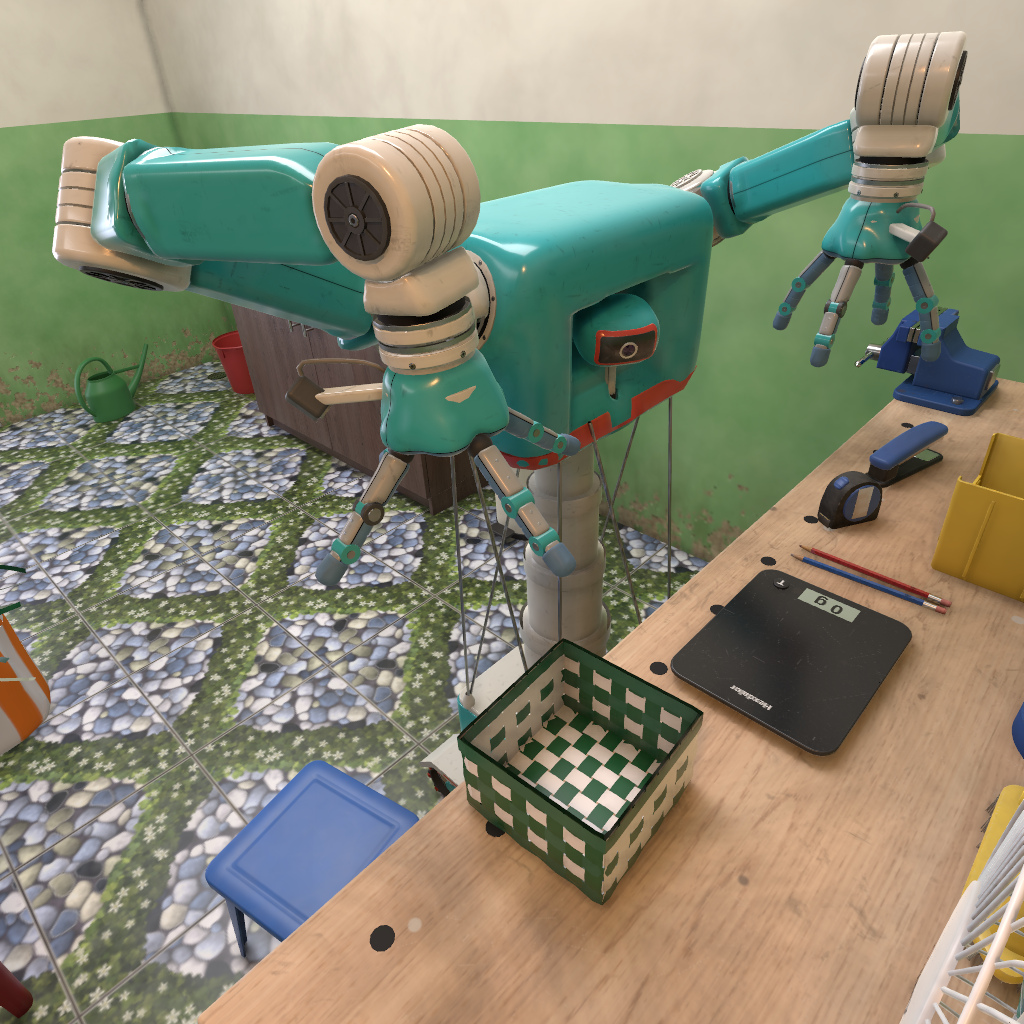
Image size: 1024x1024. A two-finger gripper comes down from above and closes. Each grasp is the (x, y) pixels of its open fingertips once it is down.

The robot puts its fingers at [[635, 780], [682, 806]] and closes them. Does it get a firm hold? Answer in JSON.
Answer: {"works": true}

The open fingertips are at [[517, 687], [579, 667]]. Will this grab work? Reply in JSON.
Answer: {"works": false, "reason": "finger_hits_object"}

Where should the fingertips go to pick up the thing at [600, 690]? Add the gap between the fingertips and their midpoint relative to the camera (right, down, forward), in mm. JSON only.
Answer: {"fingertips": [[632, 777], [684, 809]], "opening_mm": 46, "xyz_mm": [113, 218, 542]}

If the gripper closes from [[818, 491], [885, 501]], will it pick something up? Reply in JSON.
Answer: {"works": true}

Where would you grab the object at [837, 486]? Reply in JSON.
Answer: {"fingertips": [[816, 487], [889, 505]]}

